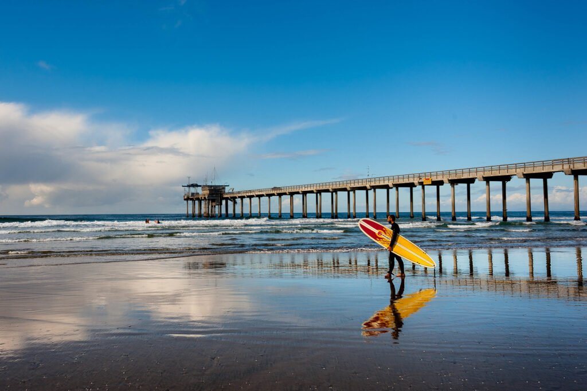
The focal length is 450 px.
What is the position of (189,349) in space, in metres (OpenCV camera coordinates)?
(-1.04, 1.53, 4.53)

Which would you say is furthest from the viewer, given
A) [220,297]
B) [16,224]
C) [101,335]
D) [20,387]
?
[16,224]

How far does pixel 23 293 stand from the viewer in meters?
8.22

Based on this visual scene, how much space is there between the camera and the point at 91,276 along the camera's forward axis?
10.7m

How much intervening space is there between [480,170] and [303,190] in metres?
26.7

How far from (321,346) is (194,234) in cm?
2789

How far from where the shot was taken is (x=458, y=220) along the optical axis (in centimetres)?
5525

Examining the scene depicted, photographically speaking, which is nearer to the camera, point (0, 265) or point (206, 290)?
point (206, 290)

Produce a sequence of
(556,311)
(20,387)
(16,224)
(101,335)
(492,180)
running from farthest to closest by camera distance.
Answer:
(16,224)
(492,180)
(556,311)
(101,335)
(20,387)

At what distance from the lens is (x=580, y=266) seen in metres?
11.7

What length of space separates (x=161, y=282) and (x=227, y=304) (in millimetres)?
3061

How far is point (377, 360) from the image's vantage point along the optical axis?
4133 millimetres

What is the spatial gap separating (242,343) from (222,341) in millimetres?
228

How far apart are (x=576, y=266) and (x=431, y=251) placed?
5.68 meters

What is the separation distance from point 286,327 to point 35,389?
2694mm

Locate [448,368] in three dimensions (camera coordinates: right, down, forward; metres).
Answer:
(1.35, 1.50, 3.95)

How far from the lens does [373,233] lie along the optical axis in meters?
13.1

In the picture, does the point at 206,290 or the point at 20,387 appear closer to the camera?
the point at 20,387

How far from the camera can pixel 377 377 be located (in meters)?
3.72

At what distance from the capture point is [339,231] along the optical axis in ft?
107

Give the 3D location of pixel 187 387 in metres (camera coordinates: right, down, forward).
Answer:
(-0.83, 1.50, 3.56)

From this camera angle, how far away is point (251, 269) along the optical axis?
39.3 ft

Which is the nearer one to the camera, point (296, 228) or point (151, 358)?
point (151, 358)
